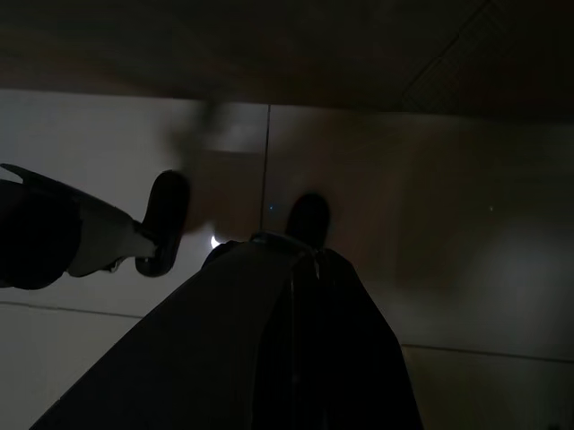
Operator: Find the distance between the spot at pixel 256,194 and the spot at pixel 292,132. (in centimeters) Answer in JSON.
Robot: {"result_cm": 11.9}
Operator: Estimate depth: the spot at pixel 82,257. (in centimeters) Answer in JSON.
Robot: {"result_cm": 38.0}
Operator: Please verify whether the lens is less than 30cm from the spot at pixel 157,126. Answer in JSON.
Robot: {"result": false}
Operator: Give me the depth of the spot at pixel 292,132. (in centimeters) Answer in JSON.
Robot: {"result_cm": 59.6}
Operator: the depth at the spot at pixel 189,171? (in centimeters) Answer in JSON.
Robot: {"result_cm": 61.7}
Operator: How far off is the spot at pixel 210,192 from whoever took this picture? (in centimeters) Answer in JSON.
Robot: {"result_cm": 61.1}
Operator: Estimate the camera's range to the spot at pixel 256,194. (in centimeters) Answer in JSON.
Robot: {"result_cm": 60.6}
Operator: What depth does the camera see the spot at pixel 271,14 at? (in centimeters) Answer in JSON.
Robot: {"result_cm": 30.7}
